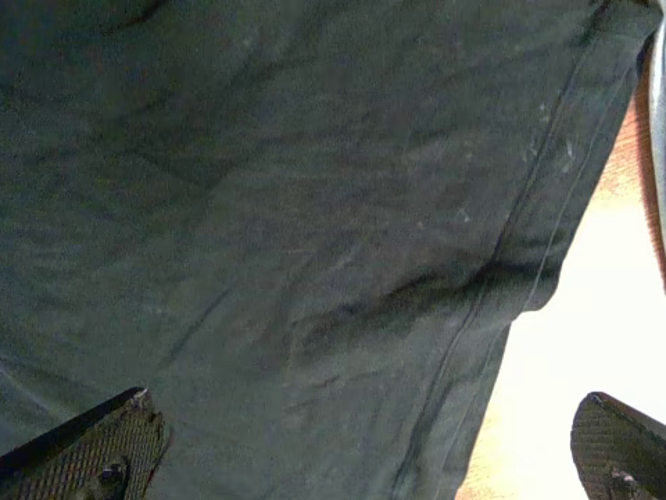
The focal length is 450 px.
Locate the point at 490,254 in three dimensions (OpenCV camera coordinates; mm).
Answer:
(82, 2, 229)

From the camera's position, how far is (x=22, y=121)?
0.238 metres

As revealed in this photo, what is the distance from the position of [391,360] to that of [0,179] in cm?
22.6

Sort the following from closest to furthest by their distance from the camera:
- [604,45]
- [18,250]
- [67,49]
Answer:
[604,45]
[67,49]
[18,250]

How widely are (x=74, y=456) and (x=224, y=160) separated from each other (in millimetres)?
179

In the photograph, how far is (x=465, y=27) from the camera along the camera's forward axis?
0.697ft

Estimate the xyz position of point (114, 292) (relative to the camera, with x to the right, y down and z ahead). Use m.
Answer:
(-0.116, 0.023, 0.249)

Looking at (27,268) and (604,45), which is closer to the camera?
(604,45)

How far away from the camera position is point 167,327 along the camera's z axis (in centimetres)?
24.9

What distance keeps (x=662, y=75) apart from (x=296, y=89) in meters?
0.175

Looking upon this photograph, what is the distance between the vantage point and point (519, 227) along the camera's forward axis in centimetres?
22.6

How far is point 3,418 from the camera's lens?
0.266 m

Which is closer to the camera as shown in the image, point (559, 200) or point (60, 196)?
point (559, 200)

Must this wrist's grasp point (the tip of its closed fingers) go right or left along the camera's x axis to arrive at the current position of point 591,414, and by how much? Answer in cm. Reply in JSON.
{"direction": "right", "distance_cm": 4.5}

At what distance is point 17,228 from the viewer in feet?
0.814

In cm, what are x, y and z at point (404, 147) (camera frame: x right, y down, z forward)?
(3.6, -5.1, 22.4)

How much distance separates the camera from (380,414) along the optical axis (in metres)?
0.248

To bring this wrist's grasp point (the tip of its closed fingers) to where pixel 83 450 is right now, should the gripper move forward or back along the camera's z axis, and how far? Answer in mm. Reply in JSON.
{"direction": "back", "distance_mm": 21}

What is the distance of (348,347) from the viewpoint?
24.2 cm

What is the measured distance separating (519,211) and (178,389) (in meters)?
0.207

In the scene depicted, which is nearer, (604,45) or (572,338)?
(604,45)

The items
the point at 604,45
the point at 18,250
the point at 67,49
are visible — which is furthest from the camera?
the point at 18,250

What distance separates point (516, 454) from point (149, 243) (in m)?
0.234

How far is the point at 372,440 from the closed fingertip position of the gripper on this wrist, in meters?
0.173

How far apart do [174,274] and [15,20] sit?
0.144 meters

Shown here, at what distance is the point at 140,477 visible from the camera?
3.63 inches

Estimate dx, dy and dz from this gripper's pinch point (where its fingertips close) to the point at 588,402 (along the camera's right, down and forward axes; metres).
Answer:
(0.045, -0.004, -0.007)
